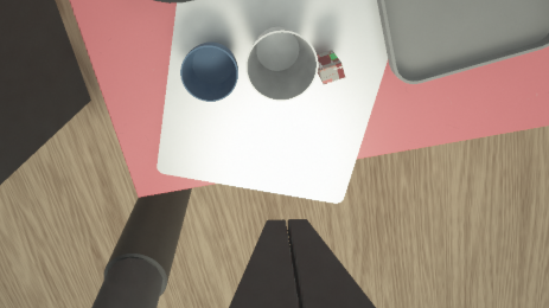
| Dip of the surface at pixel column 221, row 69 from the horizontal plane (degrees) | 0 |
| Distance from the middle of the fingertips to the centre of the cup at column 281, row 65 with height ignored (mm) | 28 |
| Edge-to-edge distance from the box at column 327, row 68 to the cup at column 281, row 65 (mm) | 8 |
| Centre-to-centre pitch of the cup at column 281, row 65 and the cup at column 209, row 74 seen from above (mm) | 78 |
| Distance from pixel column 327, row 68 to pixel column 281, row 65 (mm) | 72 |
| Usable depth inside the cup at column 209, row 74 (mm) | 43 |
